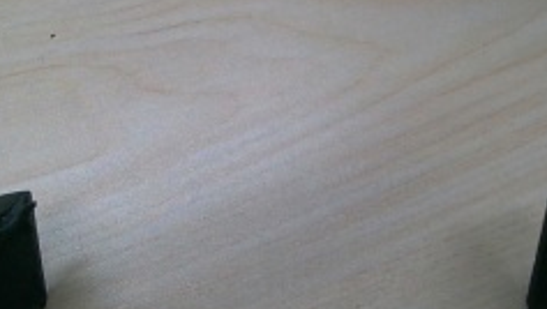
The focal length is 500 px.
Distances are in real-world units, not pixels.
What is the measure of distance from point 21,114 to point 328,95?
0.072 metres

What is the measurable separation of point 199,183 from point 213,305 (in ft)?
0.088

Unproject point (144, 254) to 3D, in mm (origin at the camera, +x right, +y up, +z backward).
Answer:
(-26, -20, -99)

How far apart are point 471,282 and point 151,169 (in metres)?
0.070

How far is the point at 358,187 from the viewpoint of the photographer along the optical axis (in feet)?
0.359

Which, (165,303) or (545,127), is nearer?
(165,303)

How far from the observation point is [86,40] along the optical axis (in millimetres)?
125

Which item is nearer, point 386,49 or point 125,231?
point 125,231

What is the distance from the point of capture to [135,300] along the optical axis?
0.310 feet

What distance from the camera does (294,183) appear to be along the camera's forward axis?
0.109 metres

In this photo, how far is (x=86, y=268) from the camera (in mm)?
97

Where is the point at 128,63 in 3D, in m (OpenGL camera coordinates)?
(-0.036, 0.022, -0.122)

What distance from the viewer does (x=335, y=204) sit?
0.107 metres

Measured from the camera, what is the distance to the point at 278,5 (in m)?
0.134

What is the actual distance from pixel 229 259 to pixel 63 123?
0.050m

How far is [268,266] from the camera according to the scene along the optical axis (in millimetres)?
100

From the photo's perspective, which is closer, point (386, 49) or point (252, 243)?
point (252, 243)

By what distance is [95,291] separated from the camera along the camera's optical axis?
9.5cm

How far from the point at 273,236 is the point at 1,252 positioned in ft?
0.169

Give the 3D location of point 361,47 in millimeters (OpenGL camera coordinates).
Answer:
(22, 27, -128)

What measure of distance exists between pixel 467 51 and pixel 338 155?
1.80 inches
